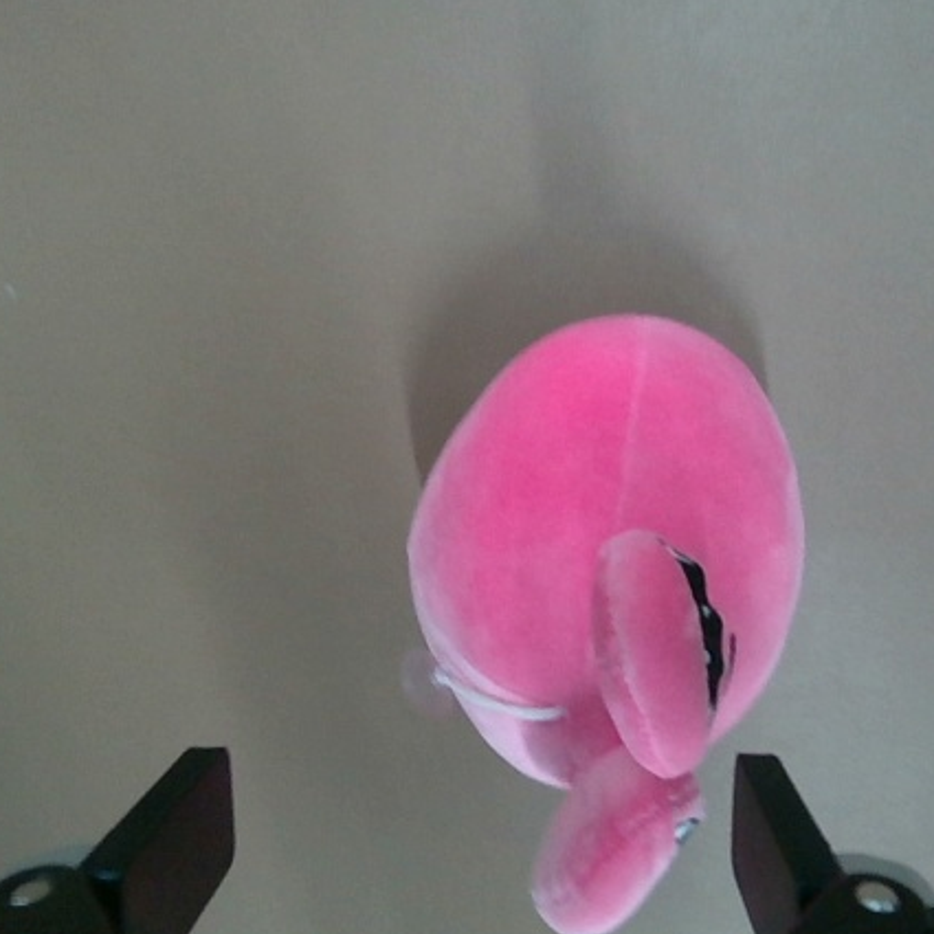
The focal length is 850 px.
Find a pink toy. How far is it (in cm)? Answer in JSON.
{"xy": [631, 451], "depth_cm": 26.7}
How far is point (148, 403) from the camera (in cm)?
39.4
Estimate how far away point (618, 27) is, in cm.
30.9
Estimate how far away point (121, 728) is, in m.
0.468
